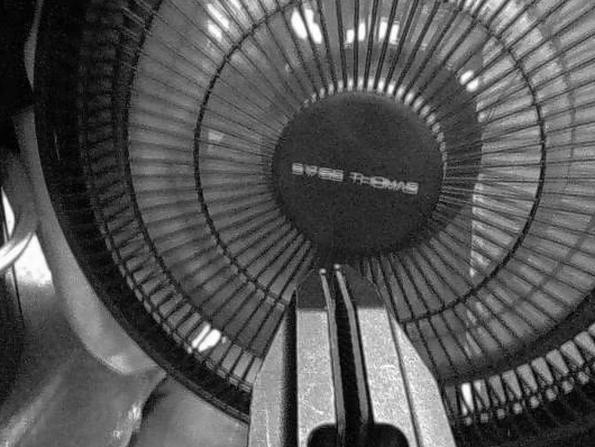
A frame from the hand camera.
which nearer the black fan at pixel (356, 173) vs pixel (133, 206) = the black fan at pixel (356, 173)
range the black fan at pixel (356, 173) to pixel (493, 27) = 8.5 cm
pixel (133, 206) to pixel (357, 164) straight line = 14.2 cm
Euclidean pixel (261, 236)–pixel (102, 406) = 30.1 cm
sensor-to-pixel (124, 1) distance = 22.8 cm
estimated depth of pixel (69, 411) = 40.1 cm
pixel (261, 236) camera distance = 26.2 cm
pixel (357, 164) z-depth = 21.8 cm
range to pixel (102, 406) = 44.0 cm
